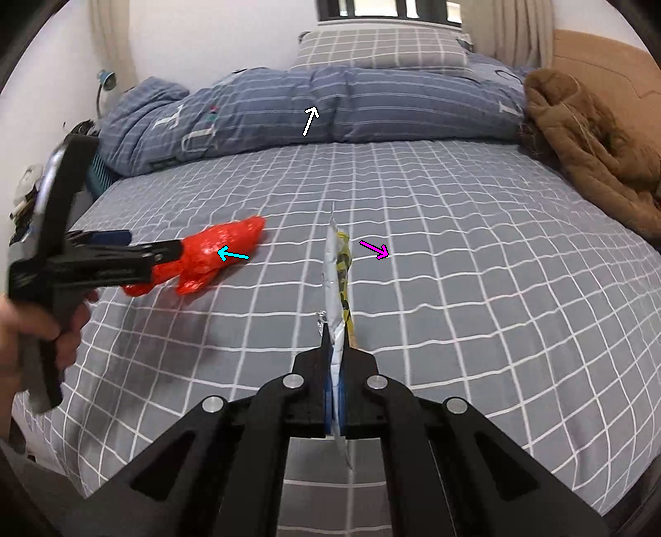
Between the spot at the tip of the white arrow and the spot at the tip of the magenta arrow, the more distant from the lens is the spot at the tip of the white arrow.
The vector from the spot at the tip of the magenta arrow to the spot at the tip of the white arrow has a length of 50.0cm.
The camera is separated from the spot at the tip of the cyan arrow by 26.2cm.
